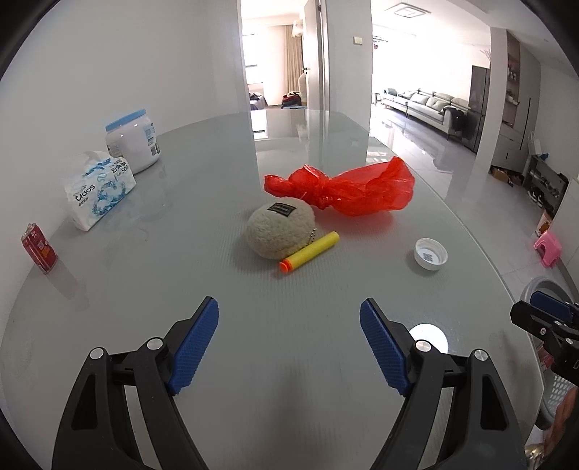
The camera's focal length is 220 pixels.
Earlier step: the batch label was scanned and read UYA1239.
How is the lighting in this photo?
The scene is brightly lit, with glare on the far part of the tabletop.
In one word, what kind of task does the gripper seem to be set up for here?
Picking
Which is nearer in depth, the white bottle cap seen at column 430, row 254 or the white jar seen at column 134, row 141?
the white bottle cap
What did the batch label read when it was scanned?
UYA1239
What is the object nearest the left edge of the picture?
A small red container
